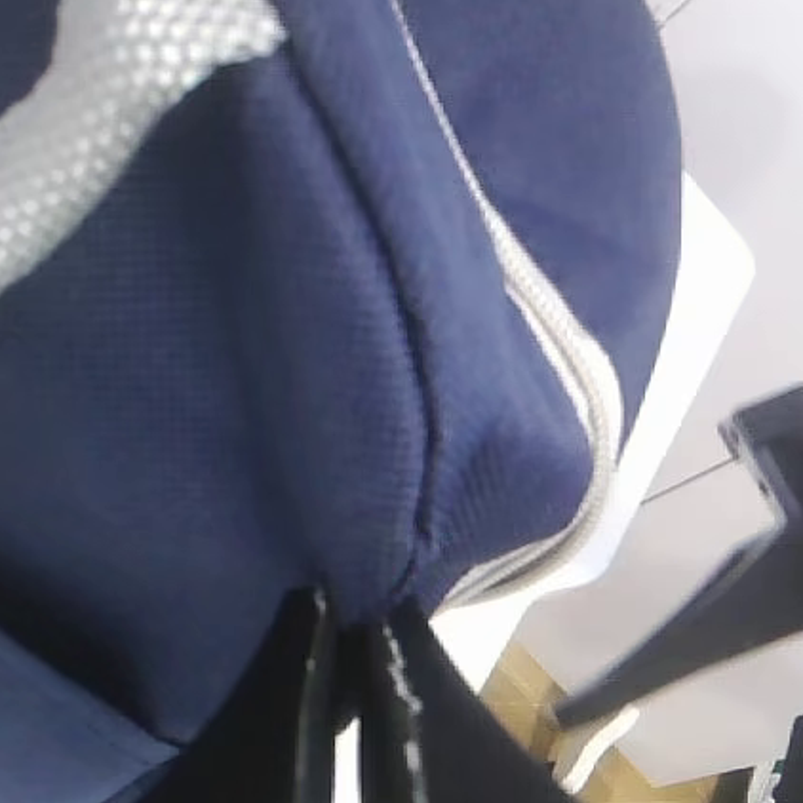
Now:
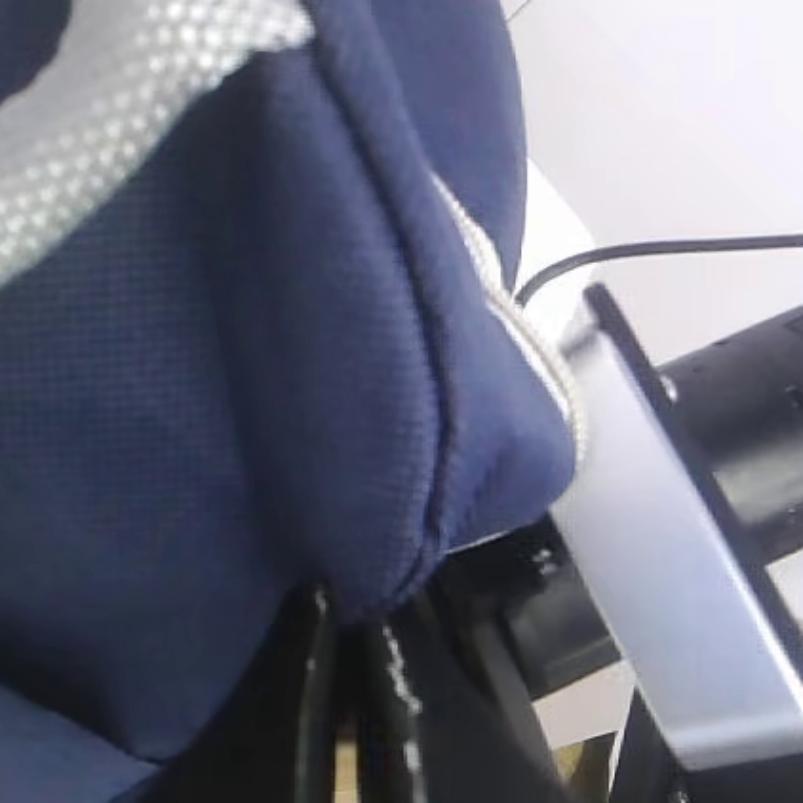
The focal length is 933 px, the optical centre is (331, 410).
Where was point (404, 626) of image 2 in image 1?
on the gripper
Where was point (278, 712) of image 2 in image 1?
on the gripper
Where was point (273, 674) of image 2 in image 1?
on the gripper
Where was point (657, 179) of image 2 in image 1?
out of view
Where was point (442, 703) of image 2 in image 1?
on the gripper
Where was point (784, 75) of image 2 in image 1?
out of view
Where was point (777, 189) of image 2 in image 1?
out of view
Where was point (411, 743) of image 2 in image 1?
on the gripper
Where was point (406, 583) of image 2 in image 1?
on the gripper
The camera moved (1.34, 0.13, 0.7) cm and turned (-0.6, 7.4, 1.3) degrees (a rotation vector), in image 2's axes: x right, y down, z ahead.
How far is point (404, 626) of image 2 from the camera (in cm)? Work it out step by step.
Same point in image 1: it moves with the camera, so can't triangulate
Estimated depth ≈ 10.4 cm
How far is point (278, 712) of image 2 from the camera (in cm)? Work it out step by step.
Same point in image 1: it moves with the camera, so can't triangulate
Estimated depth ≈ 8.7 cm
